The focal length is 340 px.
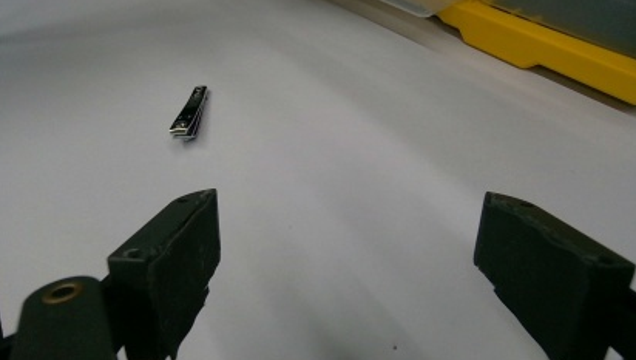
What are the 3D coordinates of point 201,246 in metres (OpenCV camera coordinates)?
(-0.029, 0.016, 0.082)

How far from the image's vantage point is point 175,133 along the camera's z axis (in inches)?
7.93

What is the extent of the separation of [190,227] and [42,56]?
12.89 inches

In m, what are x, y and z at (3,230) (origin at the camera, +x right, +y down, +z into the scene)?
(-0.169, 0.027, 0.177)

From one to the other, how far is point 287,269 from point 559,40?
0.219 m

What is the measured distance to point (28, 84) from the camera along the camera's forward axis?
266mm

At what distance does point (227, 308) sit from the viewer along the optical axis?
14.3 cm

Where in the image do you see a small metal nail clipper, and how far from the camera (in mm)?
(190, 113), 214 mm

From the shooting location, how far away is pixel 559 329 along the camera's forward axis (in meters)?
0.068

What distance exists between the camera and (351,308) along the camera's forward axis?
0.459ft

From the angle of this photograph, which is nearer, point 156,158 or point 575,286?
point 575,286

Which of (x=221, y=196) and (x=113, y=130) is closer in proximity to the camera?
(x=221, y=196)

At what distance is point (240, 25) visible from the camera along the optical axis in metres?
0.303

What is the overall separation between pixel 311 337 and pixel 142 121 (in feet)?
0.595

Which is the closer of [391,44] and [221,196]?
[221,196]

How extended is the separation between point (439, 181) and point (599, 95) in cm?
13.2

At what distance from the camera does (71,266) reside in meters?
0.161

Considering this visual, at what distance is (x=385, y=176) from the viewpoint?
0.599ft
